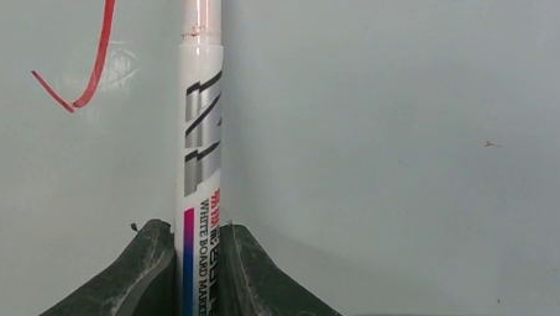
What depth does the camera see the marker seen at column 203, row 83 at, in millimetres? I'd say 118 mm.
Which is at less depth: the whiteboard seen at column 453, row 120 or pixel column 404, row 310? Pretty sure it's the whiteboard seen at column 453, row 120.
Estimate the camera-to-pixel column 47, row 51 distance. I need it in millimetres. It's 139 mm away.
